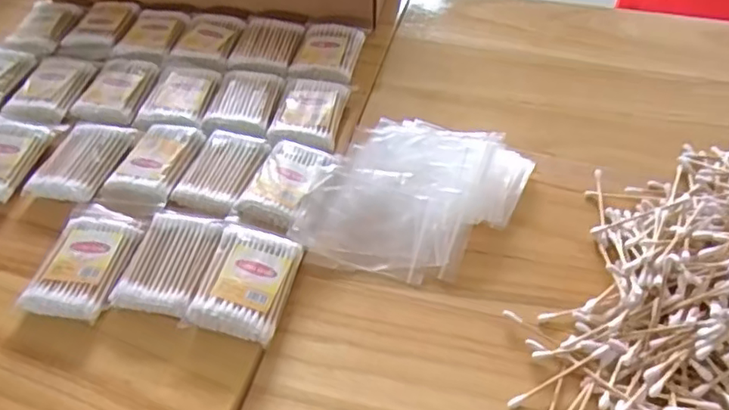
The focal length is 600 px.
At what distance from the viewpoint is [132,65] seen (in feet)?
1.85

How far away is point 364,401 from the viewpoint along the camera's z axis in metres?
0.36

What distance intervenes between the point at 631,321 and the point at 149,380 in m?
0.30

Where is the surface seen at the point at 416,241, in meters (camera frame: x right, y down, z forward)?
(0.037, 0.026, 0.429)

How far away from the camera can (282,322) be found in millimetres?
399

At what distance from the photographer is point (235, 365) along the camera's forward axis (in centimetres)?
37.7

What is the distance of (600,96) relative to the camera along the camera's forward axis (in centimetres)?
52.8

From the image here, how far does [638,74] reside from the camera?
54.5cm

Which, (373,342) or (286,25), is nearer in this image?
(373,342)

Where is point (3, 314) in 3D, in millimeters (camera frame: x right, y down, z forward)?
(-241, 73, 403)

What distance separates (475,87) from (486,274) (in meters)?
0.21

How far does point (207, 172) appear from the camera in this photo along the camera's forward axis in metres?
0.47

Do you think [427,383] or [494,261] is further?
[494,261]

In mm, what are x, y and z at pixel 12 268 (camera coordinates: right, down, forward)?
(-252, 46, 431)

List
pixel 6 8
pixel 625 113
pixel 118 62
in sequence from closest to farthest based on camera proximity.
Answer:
pixel 625 113 → pixel 118 62 → pixel 6 8

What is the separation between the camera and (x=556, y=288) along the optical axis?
16.08 inches

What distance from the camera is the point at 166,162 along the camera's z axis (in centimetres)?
46.8

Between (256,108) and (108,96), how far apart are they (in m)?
0.14

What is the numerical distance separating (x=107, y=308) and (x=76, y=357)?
0.115 ft

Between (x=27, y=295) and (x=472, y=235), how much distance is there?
0.30 meters

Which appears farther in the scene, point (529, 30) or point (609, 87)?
point (529, 30)

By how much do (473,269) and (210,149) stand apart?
9.00 inches

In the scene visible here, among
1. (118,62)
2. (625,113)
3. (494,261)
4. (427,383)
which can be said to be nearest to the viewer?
(427,383)
